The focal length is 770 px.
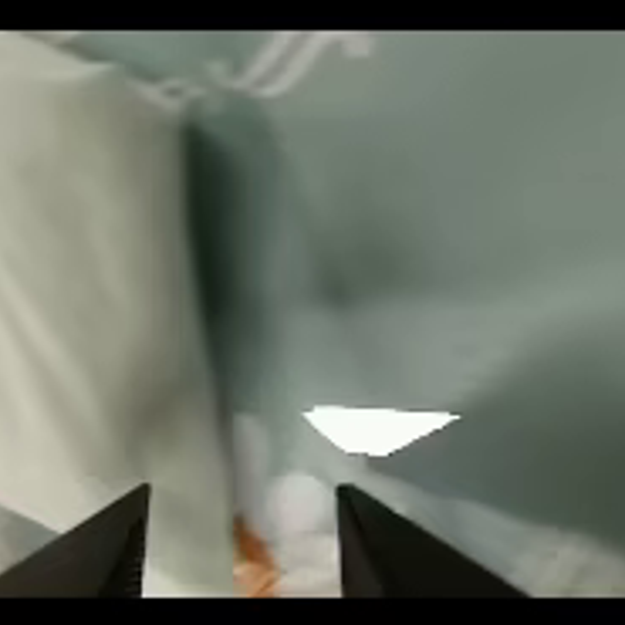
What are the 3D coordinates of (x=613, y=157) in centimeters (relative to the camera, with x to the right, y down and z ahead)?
(4.0, -2.1, 11.0)

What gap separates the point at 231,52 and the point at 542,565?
0.376 ft

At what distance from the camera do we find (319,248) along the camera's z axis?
151 mm

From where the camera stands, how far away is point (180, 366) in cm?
19.5

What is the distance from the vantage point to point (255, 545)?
0.226 meters

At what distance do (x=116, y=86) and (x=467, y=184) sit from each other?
7.9 centimetres

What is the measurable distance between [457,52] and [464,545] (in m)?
0.101

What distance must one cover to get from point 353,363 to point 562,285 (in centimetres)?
4.9

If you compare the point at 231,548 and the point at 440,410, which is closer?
the point at 440,410

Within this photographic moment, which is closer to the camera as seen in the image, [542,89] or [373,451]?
[542,89]

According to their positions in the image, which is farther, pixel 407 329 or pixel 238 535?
pixel 238 535

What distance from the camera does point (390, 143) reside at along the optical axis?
0.131m

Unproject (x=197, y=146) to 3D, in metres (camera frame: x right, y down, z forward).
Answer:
(-0.023, -0.034, 0.158)

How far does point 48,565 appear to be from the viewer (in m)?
0.134

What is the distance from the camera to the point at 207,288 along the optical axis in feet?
0.589

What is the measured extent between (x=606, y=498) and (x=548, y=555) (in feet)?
0.071

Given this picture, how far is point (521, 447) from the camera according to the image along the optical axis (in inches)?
5.67

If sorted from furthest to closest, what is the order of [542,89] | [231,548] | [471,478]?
1. [231,548]
2. [471,478]
3. [542,89]

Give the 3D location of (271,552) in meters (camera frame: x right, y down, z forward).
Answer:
(-0.012, 0.070, 0.221)

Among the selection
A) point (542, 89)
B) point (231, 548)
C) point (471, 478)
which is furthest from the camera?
point (231, 548)

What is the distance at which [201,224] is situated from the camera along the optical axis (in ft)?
0.557

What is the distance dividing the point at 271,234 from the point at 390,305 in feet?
0.095

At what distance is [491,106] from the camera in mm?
117
